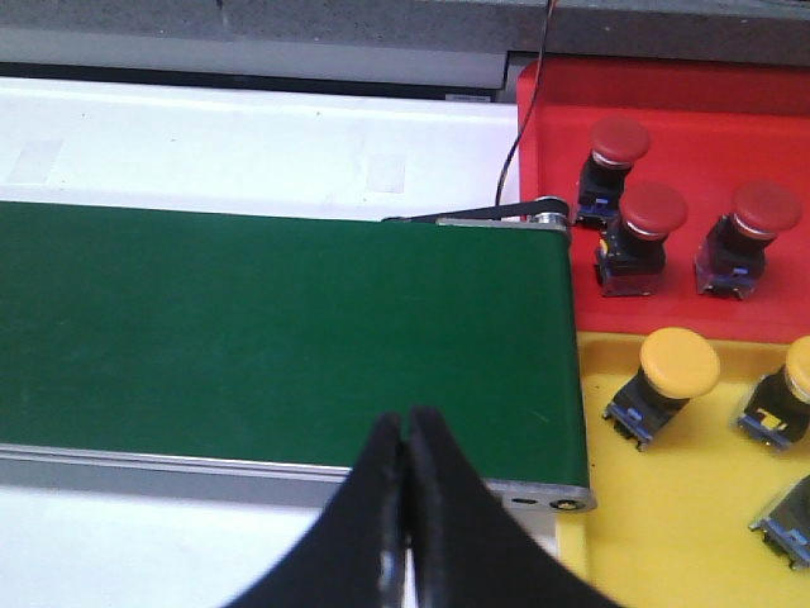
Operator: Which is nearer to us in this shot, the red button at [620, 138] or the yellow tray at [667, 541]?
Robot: yellow tray
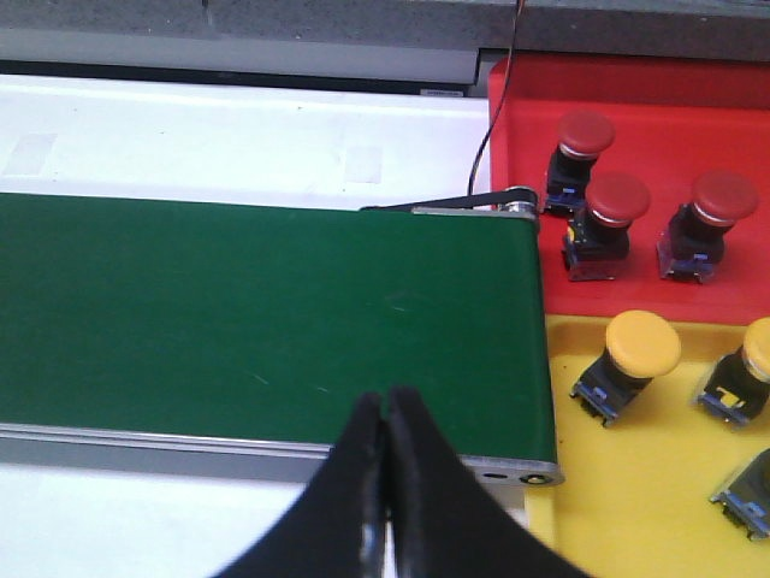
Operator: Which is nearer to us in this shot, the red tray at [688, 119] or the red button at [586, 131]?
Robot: red button
